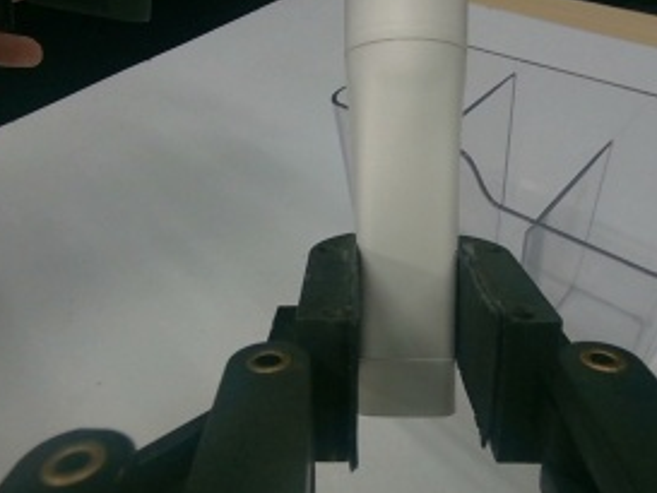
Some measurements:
The white tube near column 405, row 179 lies at roughly 8.4 centimeters from the camera.
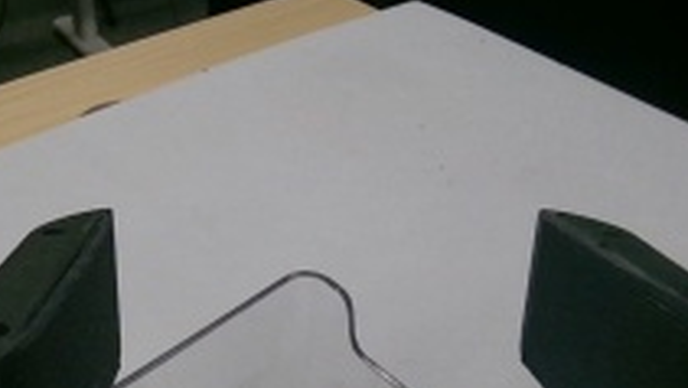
Pixel column 203, row 288 lies at roughly 29.5 centimeters from the camera.
